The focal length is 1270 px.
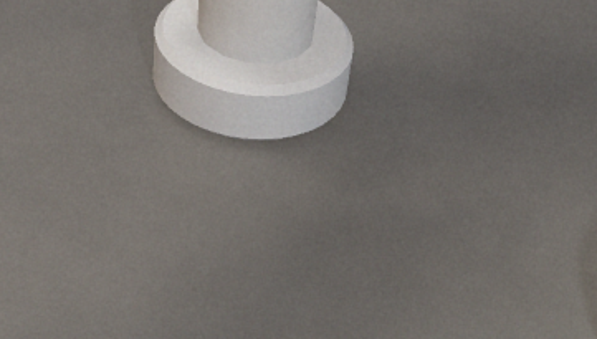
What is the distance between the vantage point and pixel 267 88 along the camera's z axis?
62.3cm

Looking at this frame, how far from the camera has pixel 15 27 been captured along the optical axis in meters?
0.698

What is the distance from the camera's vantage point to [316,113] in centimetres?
64.5

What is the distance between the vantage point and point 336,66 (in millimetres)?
643

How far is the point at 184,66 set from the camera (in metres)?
0.631

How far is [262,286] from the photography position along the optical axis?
0.567 m
